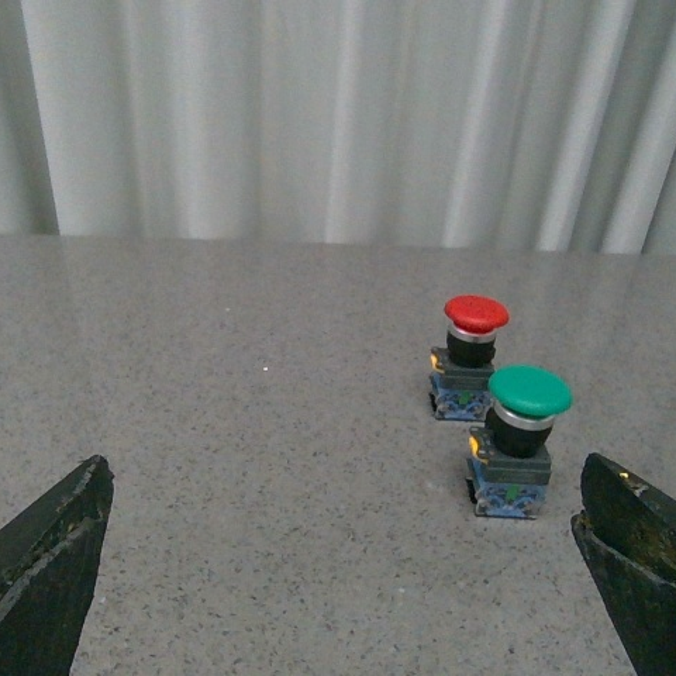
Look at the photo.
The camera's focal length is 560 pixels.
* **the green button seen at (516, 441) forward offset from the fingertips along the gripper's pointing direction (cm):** 13.1
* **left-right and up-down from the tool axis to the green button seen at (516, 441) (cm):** 10.1 to the right, 10.4 down
